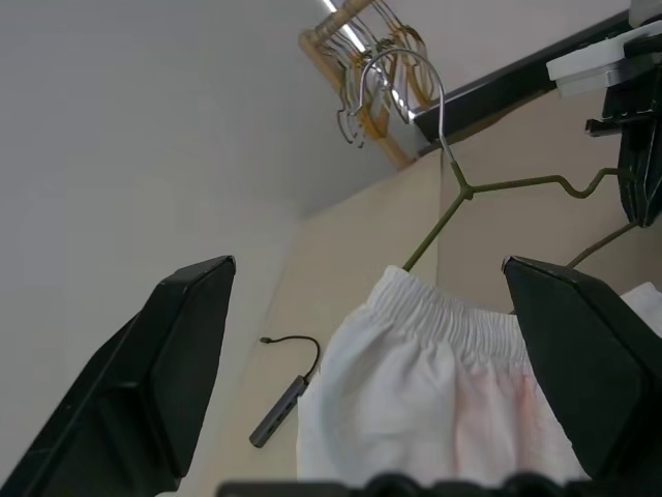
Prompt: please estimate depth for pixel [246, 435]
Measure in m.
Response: about 0.610 m

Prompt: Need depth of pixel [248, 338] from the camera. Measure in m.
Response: about 0.717 m

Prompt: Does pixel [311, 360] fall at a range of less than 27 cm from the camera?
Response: nope

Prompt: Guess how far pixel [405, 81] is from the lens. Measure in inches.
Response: about 26.5 in

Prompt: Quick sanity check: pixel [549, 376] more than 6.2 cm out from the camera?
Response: yep

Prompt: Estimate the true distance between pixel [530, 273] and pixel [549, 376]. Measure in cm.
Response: about 2.3 cm

